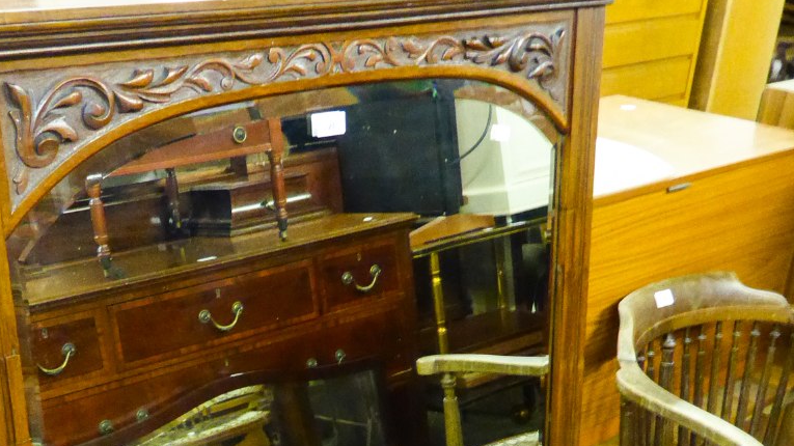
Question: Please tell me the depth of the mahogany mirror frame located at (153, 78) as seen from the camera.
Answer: 5.9 ft from the camera.

